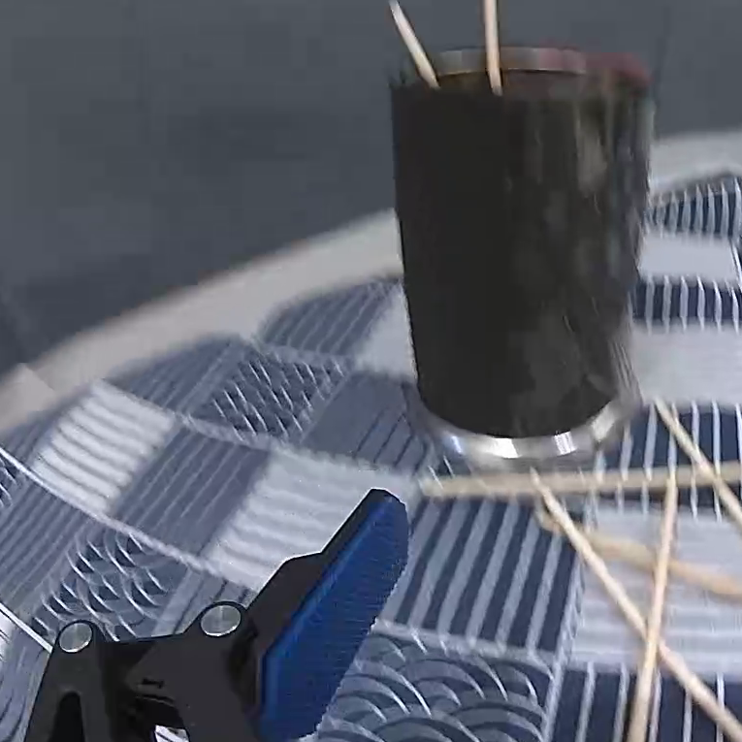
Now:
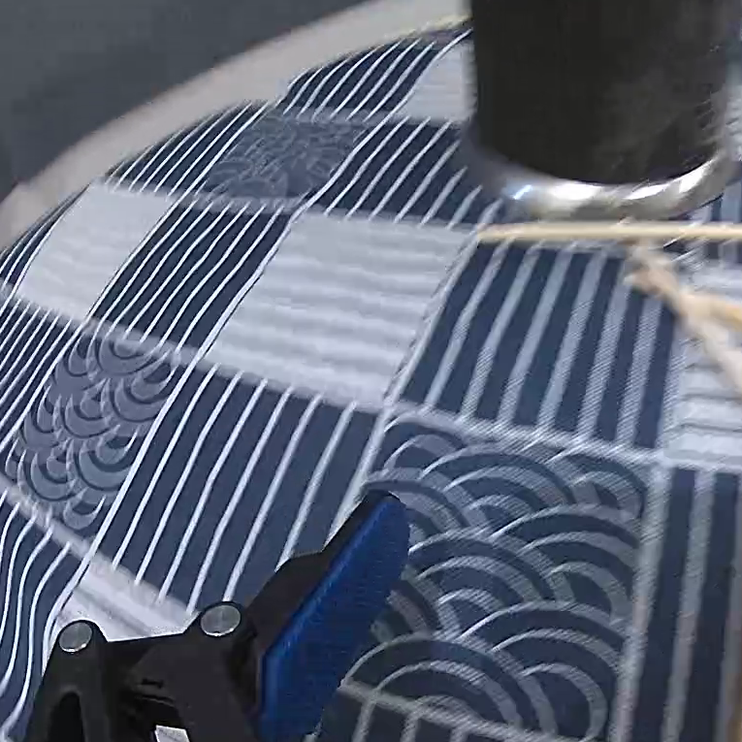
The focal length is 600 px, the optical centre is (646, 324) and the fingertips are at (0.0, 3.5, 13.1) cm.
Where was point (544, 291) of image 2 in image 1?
[471, 531]
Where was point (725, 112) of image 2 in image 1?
[625, 364]
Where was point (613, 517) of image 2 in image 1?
[524, 703]
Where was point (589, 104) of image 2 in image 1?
[502, 383]
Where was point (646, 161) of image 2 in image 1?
[554, 418]
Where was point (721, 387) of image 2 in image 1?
[607, 605]
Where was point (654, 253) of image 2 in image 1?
[556, 502]
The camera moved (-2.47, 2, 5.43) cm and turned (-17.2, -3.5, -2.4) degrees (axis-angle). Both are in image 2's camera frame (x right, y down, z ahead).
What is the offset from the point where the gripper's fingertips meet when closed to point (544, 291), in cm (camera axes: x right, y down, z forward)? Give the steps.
In image 1: (471, 531)
Lens distortion: too large to triangulate
Estimated depth: about 18.4 cm
Right of the camera = (x - centre x) * depth / focal length = (544 - 646) * 18.4 / 600 = -3.1 cm
Down from the camera = (y - centre y) * depth / focal length = (291 - 324) * 18.4 / 600 = -1.0 cm
Offset = (right, down, depth) - fingertips = (-3.1, -1.0, 18.4) - (0.0, 3.5, 13.1) = (-3.1, -4.5, 5.3) cm
Would closing now pinch that exact spot? no
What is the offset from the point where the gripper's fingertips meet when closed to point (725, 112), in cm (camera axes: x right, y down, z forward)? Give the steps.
In image 1: (625, 364)
Lens distortion: too large to triangulate
Estimated depth: about 21.5 cm
Right of the camera: about 2.9 cm
Down from the camera: about -8.0 cm
Offset = (right, down, depth) - fingertips = (2.9, -8.0, 21.5) - (0.0, 3.5, 13.1) = (2.9, -11.5, 8.4) cm
Would closing now pinch that exact spot? no
